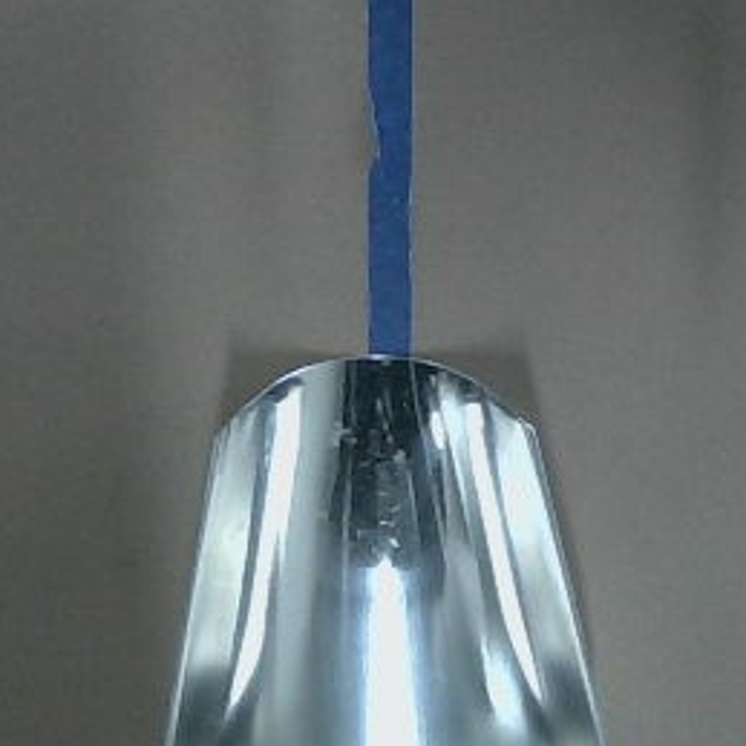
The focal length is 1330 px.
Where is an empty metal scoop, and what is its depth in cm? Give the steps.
Location: (384, 730)
Endpoints: (174, 712), (597, 712)
Size in pixels = 597 - 174 = 423 px
True size ≈ 9.5 cm
Distance = focal length * true size / size in pixels = 1330 * 9.5 / 423 = 29.9 cm
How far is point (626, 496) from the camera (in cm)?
31.5
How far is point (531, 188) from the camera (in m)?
0.304
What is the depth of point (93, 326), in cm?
30.5
